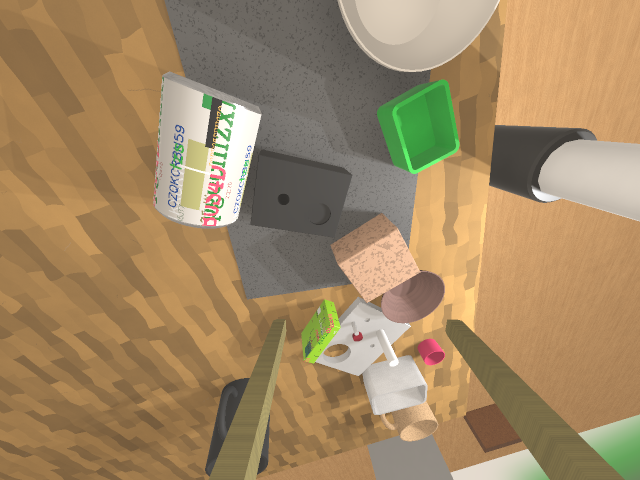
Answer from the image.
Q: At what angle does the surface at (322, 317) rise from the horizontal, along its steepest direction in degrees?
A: roughly 90 degrees
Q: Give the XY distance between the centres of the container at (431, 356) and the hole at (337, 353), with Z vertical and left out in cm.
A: roughly 17.9 centimetres
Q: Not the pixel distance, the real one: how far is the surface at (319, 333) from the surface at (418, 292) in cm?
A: roughly 16.6 centimetres
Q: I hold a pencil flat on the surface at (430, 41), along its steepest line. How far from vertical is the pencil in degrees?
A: roughly 39 degrees
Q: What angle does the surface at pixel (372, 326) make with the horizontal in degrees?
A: roughly 2 degrees
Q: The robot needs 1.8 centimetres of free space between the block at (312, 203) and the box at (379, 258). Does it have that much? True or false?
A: true
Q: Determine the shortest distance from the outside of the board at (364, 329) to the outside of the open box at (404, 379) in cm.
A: roughly 0.7 centimetres
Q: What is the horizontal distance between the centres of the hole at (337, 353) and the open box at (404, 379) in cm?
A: roughly 13.7 centimetres
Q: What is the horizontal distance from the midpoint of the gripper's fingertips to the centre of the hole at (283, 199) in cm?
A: roughly 3.0 centimetres
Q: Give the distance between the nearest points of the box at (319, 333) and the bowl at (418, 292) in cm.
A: roughly 6.3 centimetres
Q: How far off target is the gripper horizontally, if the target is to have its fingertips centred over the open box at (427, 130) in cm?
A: roughly 12.6 centimetres
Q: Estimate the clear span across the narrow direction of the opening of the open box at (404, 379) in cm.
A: roughly 5.7 centimetres
